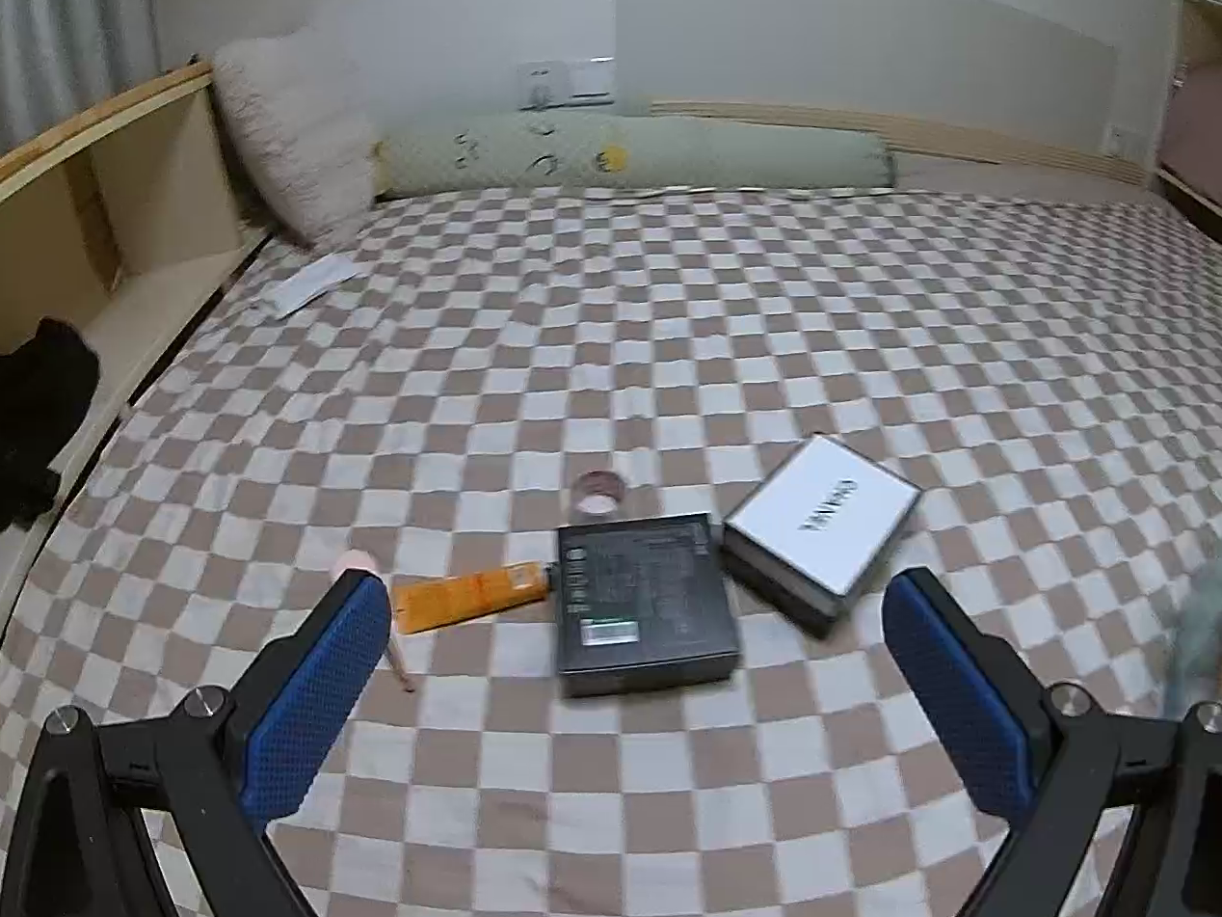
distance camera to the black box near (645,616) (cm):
32.1
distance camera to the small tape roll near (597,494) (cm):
41.3
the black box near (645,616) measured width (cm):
9.8
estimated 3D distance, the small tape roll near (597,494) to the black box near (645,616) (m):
0.113
